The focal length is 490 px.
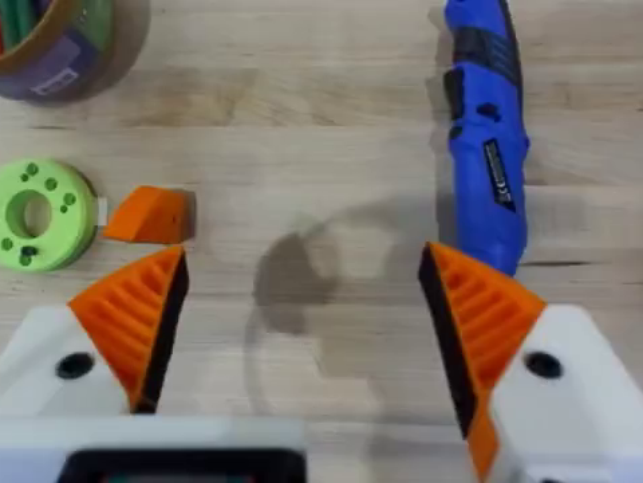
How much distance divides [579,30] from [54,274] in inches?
17.75

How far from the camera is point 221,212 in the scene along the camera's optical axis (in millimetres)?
382

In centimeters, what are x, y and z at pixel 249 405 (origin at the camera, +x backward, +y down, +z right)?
(-37.8, 12.7, -5.6)

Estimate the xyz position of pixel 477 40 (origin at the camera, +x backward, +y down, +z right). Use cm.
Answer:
(-34.4, -13.9, 10.8)

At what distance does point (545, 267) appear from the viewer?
37.5 cm

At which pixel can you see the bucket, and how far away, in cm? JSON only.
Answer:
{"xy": [10, 48], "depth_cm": 31.6}

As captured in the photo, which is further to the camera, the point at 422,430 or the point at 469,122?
the point at 422,430

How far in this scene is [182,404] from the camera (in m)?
0.38

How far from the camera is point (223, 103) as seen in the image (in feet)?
1.26

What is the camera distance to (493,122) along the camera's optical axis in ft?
1.11

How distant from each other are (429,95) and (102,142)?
0.26 metres

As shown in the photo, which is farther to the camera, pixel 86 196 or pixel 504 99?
pixel 86 196

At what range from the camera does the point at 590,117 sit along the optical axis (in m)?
0.38

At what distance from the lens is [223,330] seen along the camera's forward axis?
0.38 m

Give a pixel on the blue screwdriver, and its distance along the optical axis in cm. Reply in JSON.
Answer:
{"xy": [488, 134], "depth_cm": 33.7}

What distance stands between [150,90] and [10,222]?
150mm

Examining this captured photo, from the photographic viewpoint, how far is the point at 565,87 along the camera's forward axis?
378mm

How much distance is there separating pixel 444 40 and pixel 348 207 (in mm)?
148
